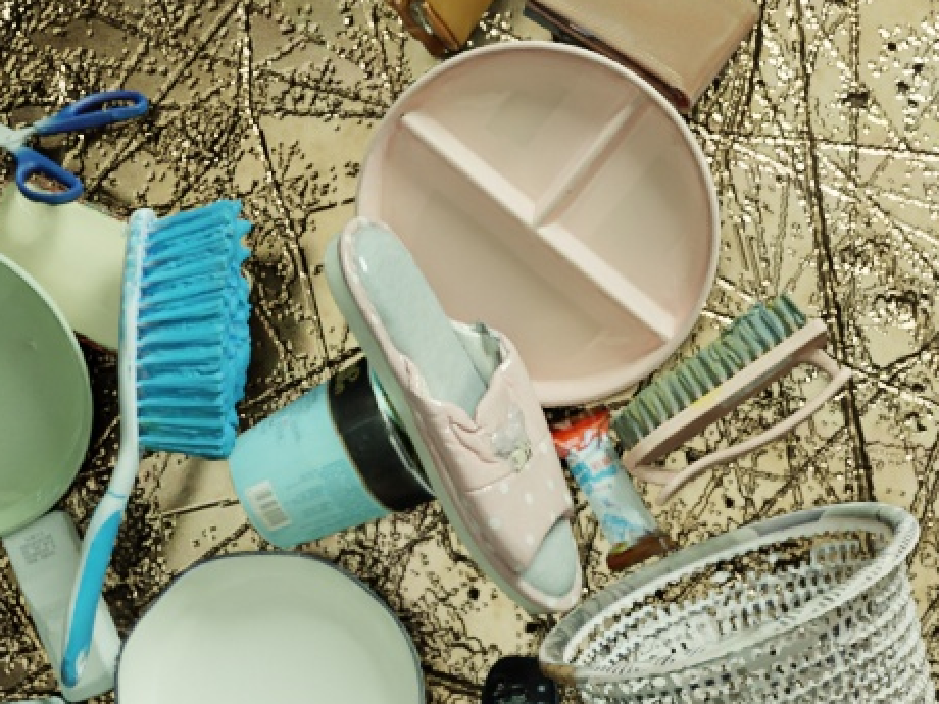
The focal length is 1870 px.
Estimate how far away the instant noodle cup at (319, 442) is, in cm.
118.7
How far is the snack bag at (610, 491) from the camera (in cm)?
118.2
